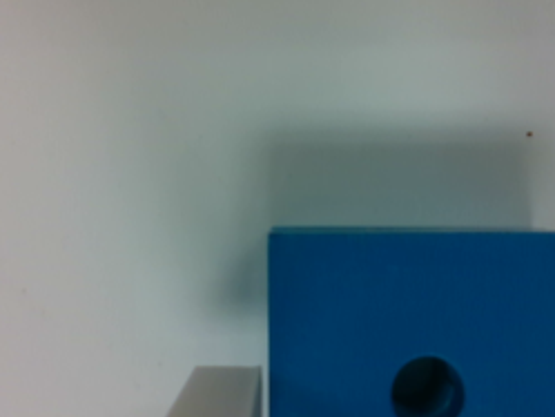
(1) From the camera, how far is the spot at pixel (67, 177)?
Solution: 6.7 in
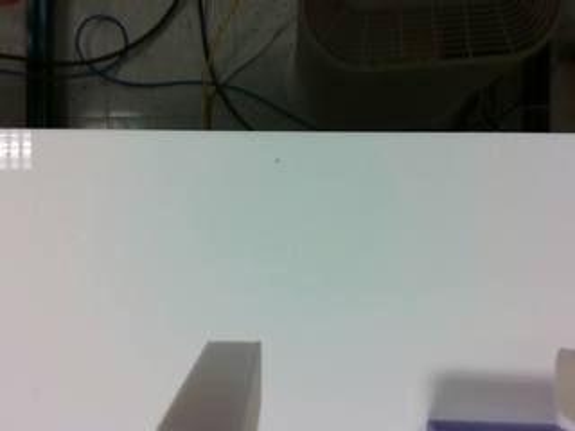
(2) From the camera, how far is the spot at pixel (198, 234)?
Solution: 13.0 in
